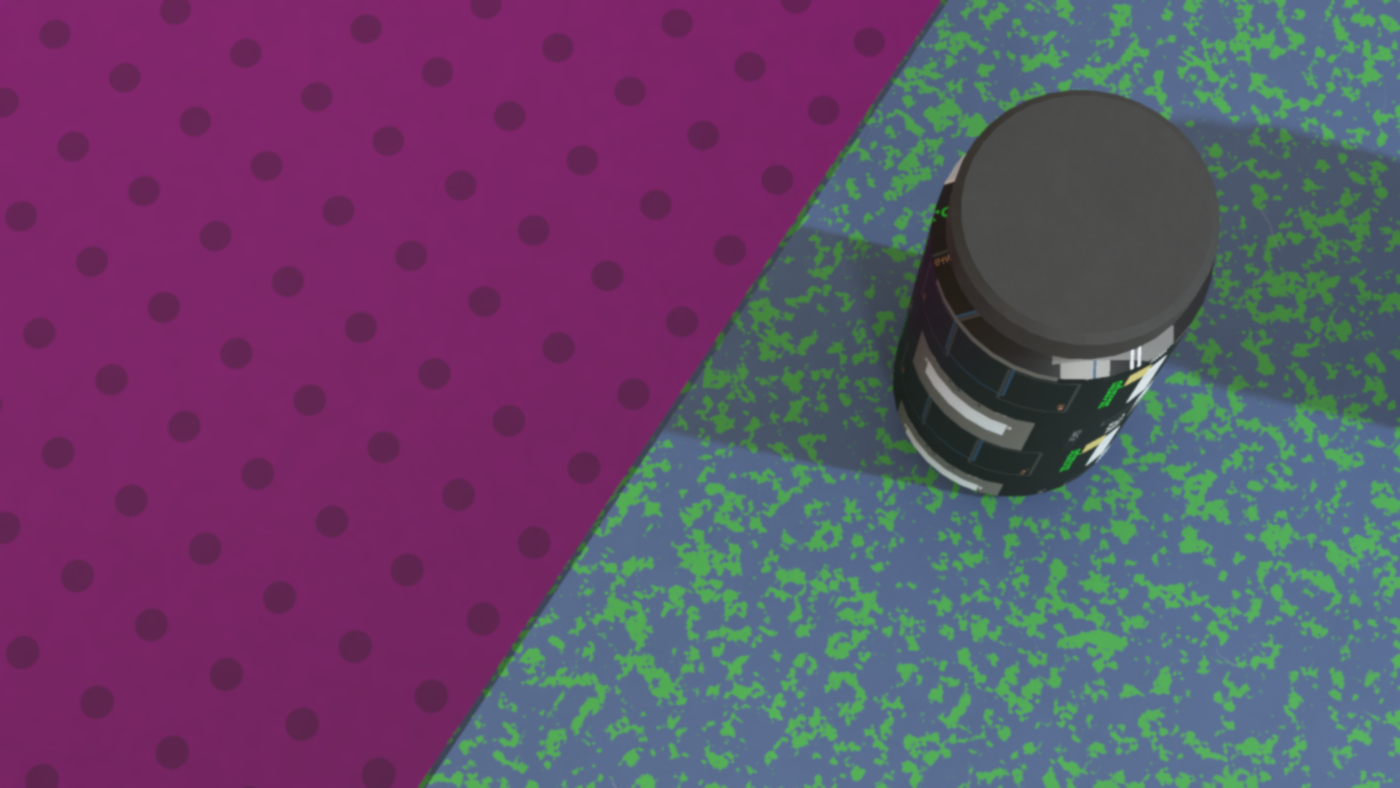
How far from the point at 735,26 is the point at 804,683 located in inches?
29.36

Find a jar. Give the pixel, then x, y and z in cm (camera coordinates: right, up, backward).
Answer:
(1052, 289), at (7.3, 2.2, -51.4)

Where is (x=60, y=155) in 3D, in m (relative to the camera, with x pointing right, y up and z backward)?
(-0.339, 0.126, -1.314)

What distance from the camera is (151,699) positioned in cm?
124.0

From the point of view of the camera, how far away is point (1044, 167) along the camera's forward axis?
52.1 cm

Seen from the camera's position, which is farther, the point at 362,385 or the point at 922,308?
the point at 362,385

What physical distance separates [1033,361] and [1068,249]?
2.7 cm

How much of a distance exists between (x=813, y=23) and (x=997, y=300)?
837 millimetres

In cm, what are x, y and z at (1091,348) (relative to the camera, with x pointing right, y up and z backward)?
(8.1, 0.9, -51.6)

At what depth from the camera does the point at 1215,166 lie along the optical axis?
2.205 feet

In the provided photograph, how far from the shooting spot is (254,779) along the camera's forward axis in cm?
123.0

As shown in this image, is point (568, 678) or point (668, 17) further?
point (668, 17)

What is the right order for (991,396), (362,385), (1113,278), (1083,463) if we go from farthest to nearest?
(362,385) > (1083,463) > (991,396) > (1113,278)

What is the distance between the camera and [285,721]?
4.058 ft

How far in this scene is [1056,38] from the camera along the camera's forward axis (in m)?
0.682

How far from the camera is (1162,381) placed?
2.155 ft

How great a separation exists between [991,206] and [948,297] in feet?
0.082

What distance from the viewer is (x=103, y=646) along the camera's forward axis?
1247 millimetres
